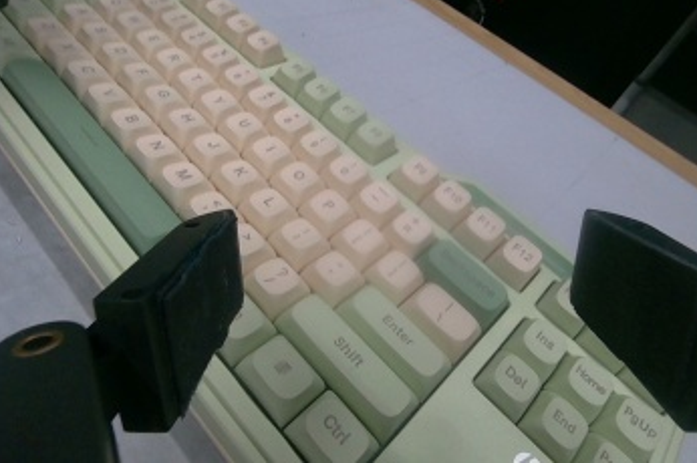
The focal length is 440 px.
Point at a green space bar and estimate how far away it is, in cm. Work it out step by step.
Pixel: (142, 216)
Opposite edges: (68, 164), (106, 134)
Span in the image = √((106 - 68)² + (164 - 134)²) = 48 px
True span ≈ 1.7 cm
Depth = focal length · true span / span in the image = 440 · 1.7 / 48 = 15.6 cm
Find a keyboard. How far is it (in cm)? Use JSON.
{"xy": [411, 353], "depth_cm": 14.3}
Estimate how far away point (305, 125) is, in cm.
19.9
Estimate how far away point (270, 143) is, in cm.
18.9
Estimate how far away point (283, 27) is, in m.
0.33
